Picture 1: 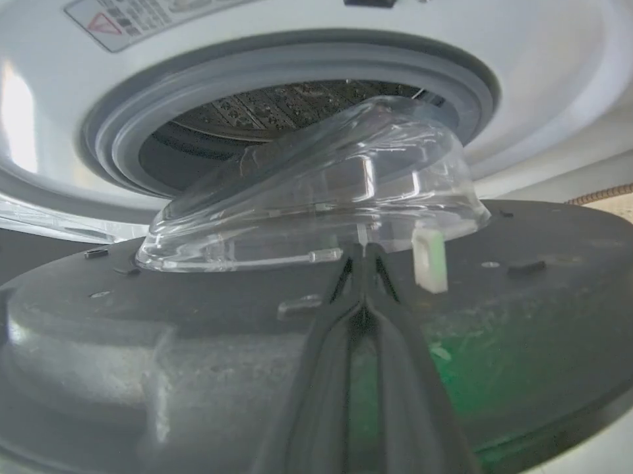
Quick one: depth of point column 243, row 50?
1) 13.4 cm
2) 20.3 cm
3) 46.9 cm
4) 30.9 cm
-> 1
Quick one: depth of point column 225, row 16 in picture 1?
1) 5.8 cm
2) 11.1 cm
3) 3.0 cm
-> 2
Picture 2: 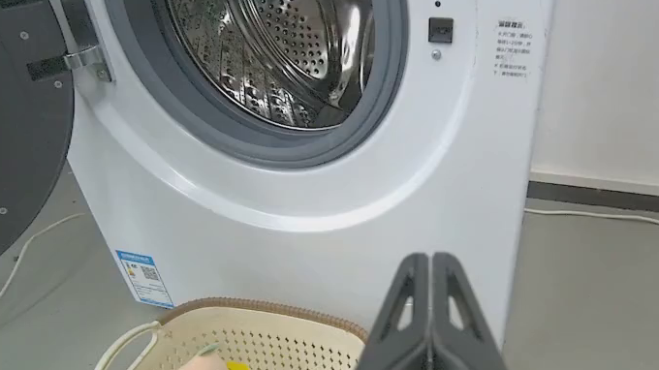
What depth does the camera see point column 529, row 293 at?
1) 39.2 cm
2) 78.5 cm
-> 2
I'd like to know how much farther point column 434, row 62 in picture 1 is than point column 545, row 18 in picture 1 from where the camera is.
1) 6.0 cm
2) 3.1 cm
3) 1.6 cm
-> 2
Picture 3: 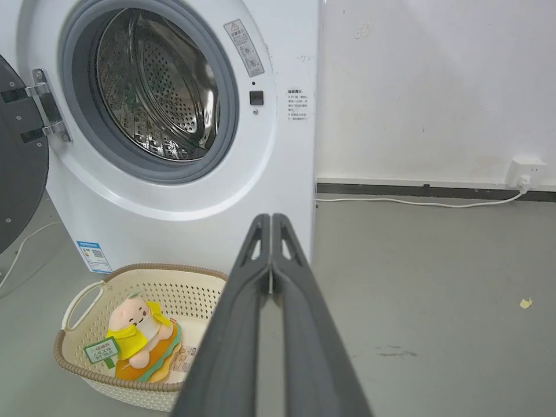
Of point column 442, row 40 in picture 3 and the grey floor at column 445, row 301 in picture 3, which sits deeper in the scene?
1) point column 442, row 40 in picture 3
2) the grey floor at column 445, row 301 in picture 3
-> 1
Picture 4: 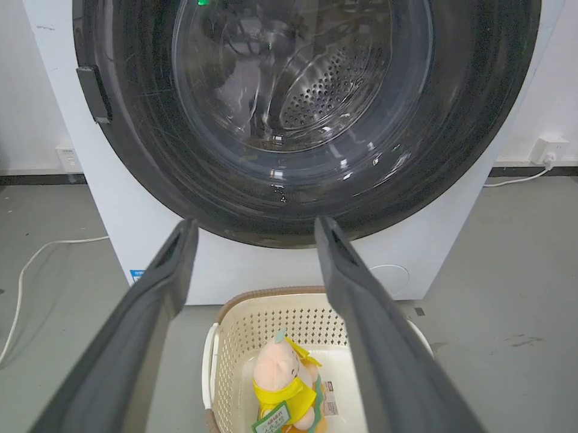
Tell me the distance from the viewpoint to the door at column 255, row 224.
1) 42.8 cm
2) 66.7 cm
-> 1
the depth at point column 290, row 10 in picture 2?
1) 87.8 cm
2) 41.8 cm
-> 1
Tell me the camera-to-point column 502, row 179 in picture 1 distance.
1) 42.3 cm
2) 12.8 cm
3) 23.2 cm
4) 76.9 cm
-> 1
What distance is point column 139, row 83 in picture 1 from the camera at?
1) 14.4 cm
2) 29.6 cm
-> 1
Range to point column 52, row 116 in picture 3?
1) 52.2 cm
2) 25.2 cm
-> 1
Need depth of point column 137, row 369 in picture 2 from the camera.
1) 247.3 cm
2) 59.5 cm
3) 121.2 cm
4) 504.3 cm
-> 2
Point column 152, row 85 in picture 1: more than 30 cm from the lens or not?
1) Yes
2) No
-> 2
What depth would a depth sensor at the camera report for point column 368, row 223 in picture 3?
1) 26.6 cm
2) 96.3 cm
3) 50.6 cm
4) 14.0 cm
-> 2
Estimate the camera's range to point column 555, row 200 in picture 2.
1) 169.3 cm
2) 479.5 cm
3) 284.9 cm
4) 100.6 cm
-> 4
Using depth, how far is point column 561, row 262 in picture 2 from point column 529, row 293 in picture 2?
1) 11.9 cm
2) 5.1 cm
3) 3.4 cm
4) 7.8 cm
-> 1
